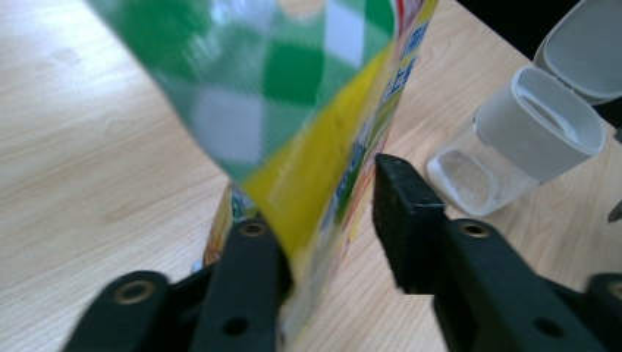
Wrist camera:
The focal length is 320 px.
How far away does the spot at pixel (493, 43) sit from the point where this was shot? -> Roughly 517 millimetres.
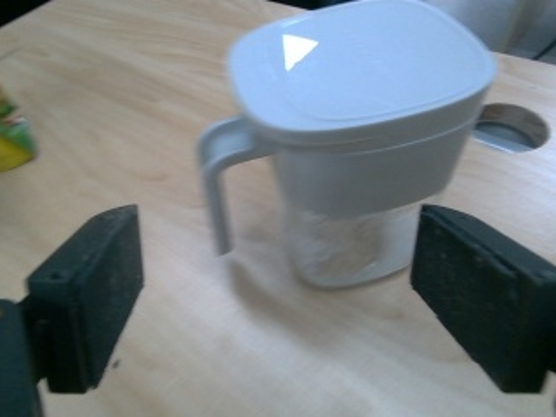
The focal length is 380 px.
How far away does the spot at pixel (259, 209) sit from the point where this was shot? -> Roughly 242 millimetres.
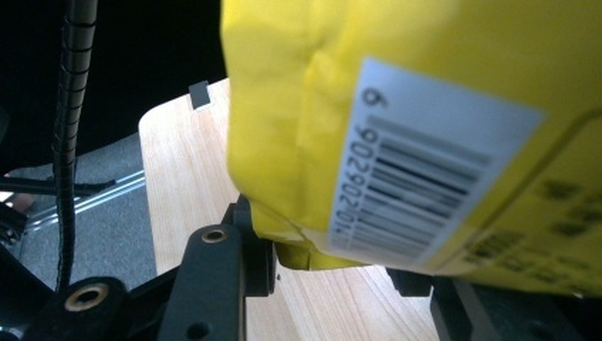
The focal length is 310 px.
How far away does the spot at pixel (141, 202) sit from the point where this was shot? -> Roughly 1136 millimetres.
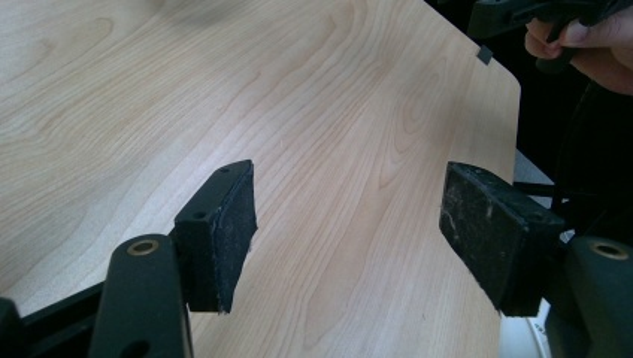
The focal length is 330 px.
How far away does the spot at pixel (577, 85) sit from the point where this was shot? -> Roughly 1050 millimetres.
